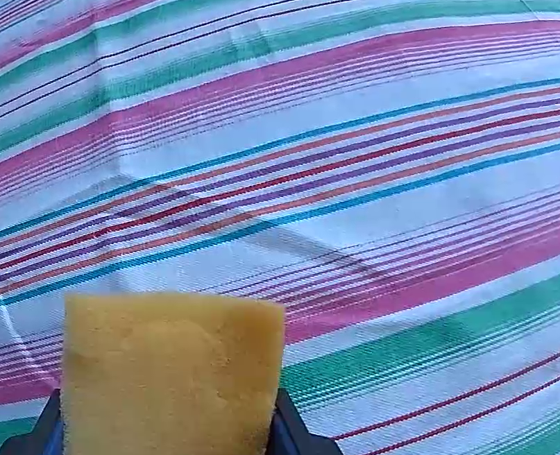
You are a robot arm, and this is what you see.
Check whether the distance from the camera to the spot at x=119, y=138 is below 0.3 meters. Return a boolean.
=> true
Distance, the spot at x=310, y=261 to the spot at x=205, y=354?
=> 53 millimeters
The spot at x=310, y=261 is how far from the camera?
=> 139 millimeters
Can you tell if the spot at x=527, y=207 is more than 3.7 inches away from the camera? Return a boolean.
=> true
